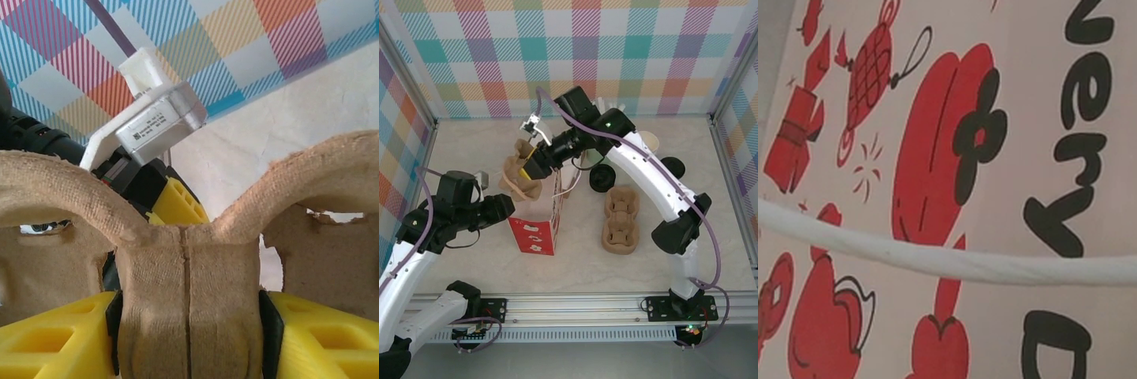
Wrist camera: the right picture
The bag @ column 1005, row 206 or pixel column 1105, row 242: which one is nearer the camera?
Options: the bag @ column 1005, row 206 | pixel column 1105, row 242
pixel column 1105, row 242
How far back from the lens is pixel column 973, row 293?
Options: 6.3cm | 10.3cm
10.3cm
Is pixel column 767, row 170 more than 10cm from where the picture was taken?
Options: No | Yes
Yes
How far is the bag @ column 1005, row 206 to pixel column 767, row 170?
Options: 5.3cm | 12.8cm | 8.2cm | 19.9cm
19.9cm
